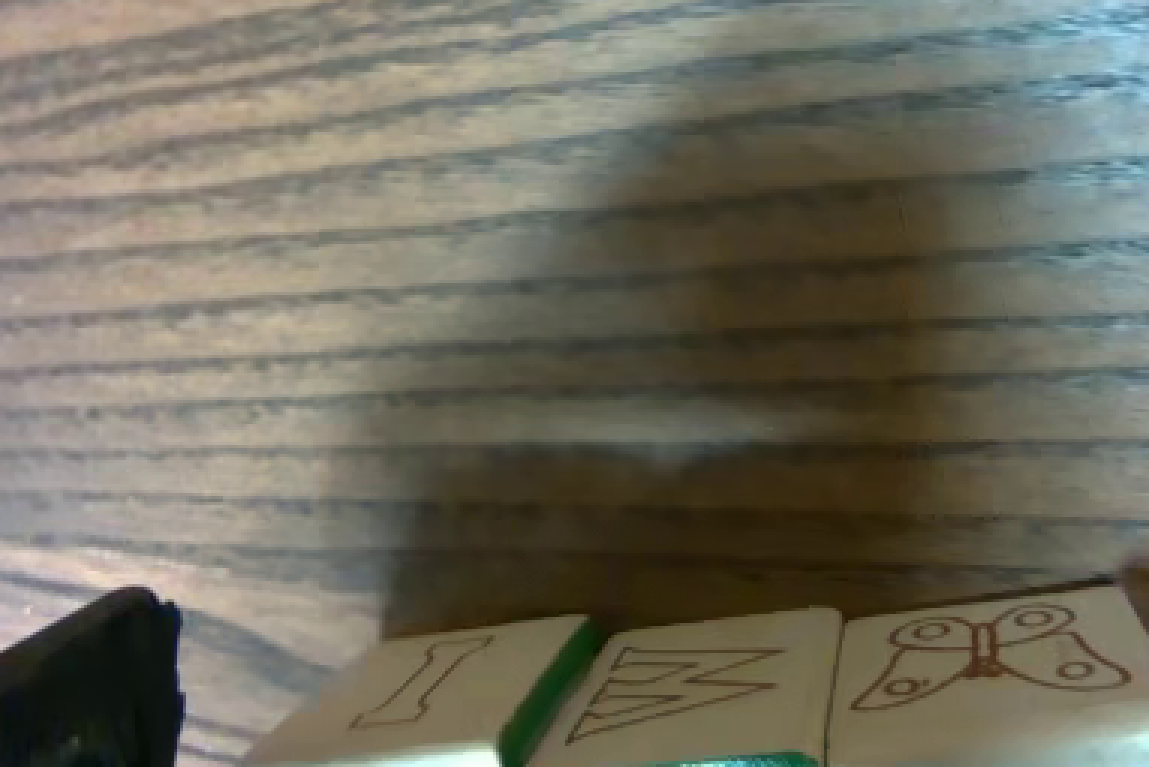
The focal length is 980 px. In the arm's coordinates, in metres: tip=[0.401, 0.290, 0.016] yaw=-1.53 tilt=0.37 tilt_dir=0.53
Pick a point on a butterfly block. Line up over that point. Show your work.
Butterfly block: pixel (1009, 714)
Where the gripper would land: (693, 645)
Offset right in the image ≈ 0.028 m
Offset up in the image ≈ 0.002 m
Image right, in the arm's axes = (cos(yaw), sin(yaw)) = (cos(-1.53), sin(-1.53)) = (0.041, -0.999)
Image up, in the arm's axes = (-sin(yaw), cos(yaw)) = (0.999, 0.041)
Move = offset right * image right + offset up * image up = 0.028 * (0.041, -0.999) + 0.002 * (0.999, 0.041) = (0.003, -0.028) m
Goal = tip + move = (0.401, 0.290) + (0.003, -0.028) = (0.404, 0.262) m
Distance to move = sqrt(0.003^2 + (-0.028)^2) = 0.028 m
Lined up before moving (within 0.02 m)? 0.028 >= 0.02, so no
